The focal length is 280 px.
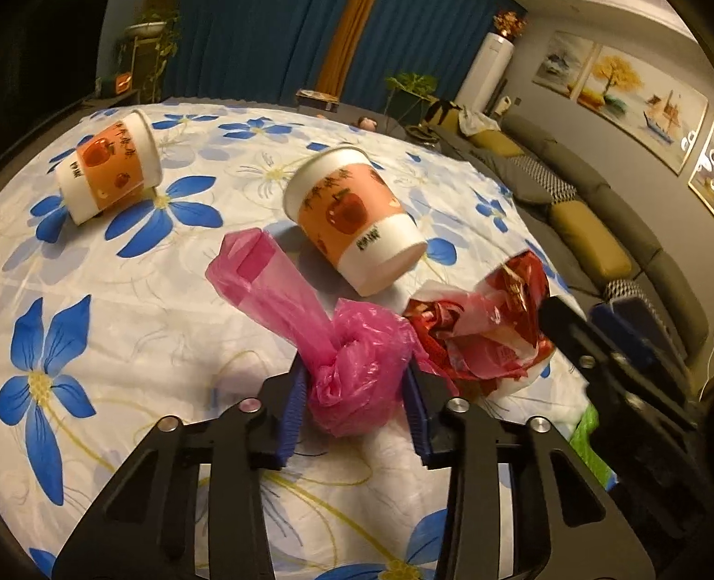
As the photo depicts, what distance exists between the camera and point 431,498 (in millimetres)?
108

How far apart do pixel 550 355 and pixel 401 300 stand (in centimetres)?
10.5

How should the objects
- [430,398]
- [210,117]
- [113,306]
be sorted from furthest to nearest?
1. [210,117]
2. [113,306]
3. [430,398]

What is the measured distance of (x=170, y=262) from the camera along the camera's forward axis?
0.478 ft

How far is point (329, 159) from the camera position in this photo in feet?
0.515

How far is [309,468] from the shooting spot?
10.4cm

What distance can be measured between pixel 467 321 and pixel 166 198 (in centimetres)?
23.1

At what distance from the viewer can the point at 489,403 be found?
6.17 inches

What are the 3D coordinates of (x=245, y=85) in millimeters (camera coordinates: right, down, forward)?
(-1150, -2110, 2172)

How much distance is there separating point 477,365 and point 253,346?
0.376 ft

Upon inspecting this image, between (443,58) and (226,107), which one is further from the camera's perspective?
(443,58)

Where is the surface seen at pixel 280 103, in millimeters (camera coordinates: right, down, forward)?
(-805, -1971, 2427)

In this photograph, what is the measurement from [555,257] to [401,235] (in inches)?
53.93

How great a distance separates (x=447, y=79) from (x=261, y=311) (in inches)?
137.21

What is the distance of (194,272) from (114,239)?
0.075 meters

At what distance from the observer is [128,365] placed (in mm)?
100

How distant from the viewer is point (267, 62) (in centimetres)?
202.9

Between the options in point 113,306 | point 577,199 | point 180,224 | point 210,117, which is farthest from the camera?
point 577,199

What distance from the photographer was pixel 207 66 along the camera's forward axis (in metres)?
1.868

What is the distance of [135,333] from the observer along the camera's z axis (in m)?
0.111

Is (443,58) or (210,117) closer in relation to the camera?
(210,117)

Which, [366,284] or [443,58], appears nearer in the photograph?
[366,284]

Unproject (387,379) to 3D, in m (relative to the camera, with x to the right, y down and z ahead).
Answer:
(0.011, 0.032, 0.096)
